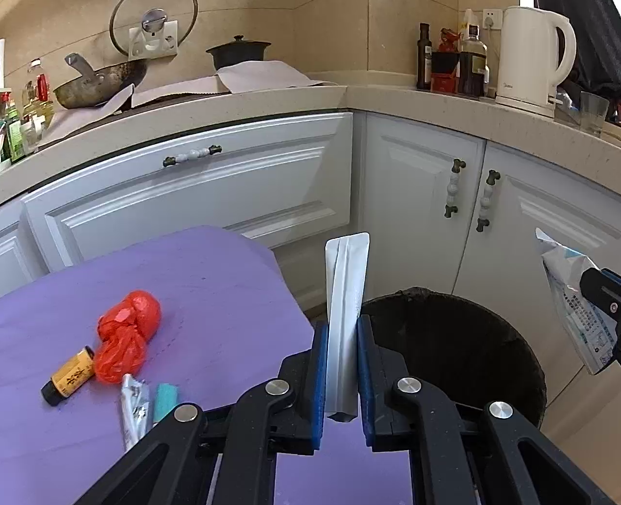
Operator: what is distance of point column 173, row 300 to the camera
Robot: About 27.9 cm.
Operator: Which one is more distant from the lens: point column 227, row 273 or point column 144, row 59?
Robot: Point column 144, row 59.
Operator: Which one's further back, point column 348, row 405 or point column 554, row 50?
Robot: Point column 554, row 50.
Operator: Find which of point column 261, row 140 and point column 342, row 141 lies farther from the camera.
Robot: Point column 342, row 141.
